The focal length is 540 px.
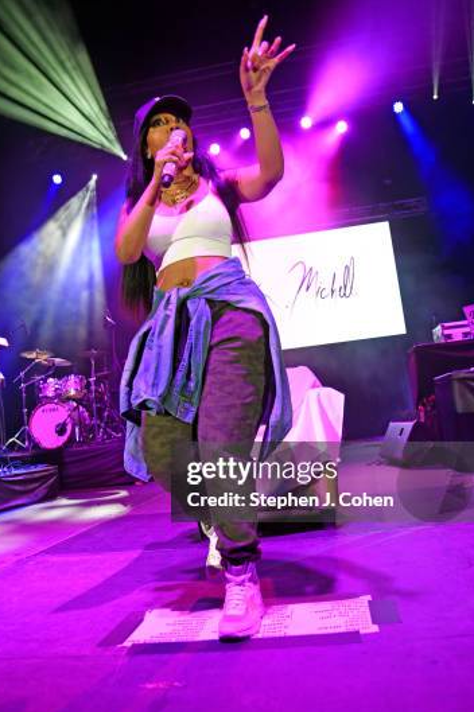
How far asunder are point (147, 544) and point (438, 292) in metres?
7.59

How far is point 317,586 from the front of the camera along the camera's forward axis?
72.3 inches

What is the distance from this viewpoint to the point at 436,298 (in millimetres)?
9056

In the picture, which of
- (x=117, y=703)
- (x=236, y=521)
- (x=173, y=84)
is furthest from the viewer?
(x=173, y=84)

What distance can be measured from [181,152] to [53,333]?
780 centimetres

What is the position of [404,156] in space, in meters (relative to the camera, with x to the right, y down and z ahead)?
(2.71, -3.23, 8.73)

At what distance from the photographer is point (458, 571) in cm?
181

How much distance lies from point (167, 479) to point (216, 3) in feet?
19.8

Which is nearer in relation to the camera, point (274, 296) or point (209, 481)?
point (209, 481)

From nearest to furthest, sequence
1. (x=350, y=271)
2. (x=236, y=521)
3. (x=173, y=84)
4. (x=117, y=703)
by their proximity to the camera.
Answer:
(x=117, y=703), (x=236, y=521), (x=173, y=84), (x=350, y=271)

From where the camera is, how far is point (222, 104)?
7.71m

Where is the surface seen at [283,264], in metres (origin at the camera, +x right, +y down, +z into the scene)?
(0.73, -1.43, 8.46)

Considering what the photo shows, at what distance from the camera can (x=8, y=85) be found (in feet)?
21.2

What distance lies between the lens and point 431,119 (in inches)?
326

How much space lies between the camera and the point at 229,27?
631cm

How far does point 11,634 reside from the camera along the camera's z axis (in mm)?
1636

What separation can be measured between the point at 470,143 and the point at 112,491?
7383 millimetres

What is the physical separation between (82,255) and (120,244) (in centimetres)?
802

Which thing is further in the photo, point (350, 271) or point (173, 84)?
point (350, 271)

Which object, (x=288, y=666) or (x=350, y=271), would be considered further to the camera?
(x=350, y=271)

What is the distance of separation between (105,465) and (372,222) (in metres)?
5.99

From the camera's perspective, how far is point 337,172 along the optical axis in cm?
890

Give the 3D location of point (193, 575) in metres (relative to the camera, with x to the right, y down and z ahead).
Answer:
(-0.17, 0.85, 2.13)
